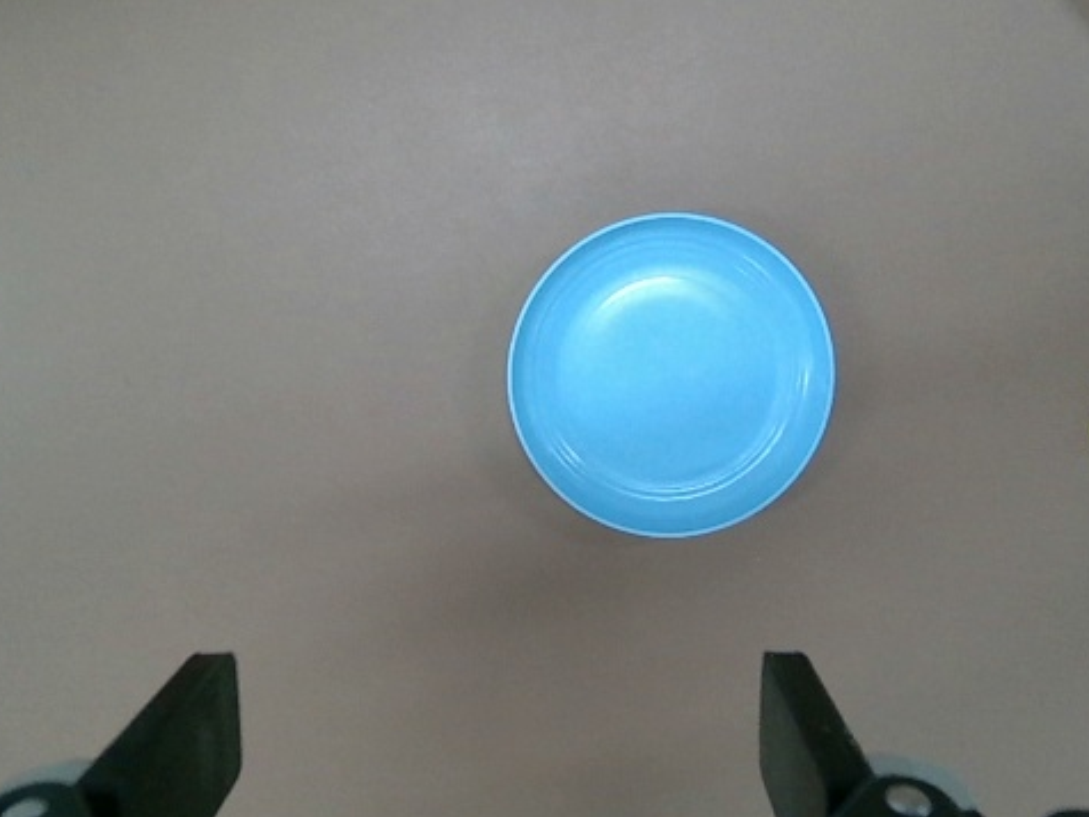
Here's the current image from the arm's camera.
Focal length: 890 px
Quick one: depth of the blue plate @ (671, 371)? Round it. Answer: Looks like 22 inches.
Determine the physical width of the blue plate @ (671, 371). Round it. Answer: Something like 8 inches.
